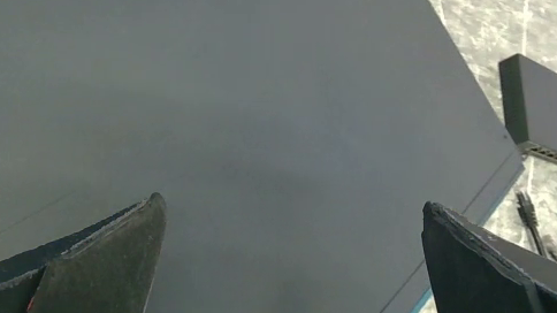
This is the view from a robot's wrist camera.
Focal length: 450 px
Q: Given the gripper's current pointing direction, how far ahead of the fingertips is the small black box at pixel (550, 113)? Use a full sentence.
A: The remaining forward travel before the fingers are even with the small black box is 259 mm.
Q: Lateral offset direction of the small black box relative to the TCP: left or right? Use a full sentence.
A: In this image, the small black box sits on the gripper's right.
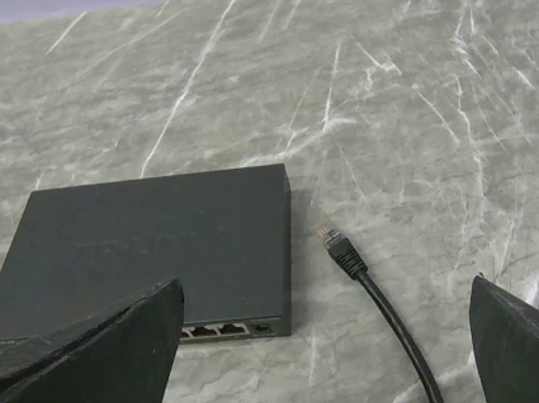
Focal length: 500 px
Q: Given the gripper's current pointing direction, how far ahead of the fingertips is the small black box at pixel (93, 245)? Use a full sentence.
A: The remaining forward travel before the fingers are even with the small black box is 87 mm.
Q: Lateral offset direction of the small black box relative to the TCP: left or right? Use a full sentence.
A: In this image, the small black box sits on the gripper's left.
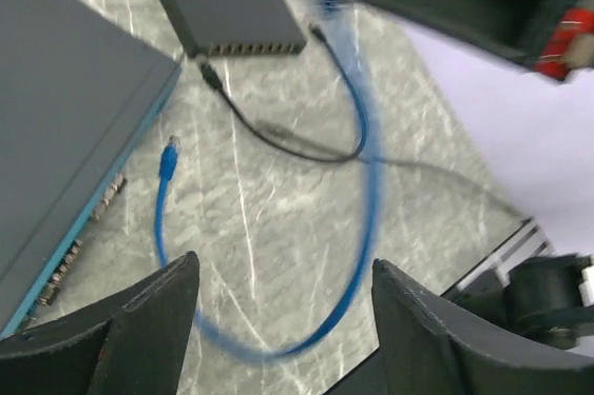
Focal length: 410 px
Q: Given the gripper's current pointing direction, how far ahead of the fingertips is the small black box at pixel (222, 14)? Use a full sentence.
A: The remaining forward travel before the fingers are even with the small black box is 374 mm.
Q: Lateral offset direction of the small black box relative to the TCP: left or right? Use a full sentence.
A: In this image, the small black box sits on the gripper's left.
